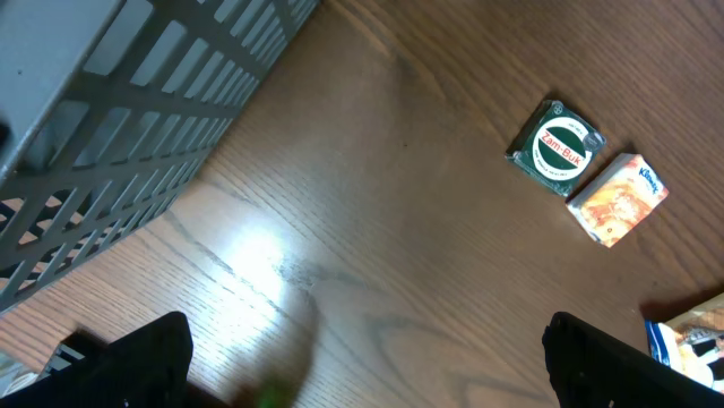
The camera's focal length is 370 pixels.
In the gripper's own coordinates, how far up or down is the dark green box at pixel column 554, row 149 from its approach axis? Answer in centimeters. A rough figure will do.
3 cm down
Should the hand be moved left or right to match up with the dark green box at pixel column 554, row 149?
right
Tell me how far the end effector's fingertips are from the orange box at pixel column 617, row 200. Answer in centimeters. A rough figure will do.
33 cm
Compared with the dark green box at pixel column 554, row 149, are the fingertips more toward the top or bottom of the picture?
bottom
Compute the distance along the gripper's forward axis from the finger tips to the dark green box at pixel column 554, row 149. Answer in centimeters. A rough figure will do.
25 cm
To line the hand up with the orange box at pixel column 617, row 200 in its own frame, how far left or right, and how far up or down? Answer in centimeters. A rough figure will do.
23 cm right; 7 cm down
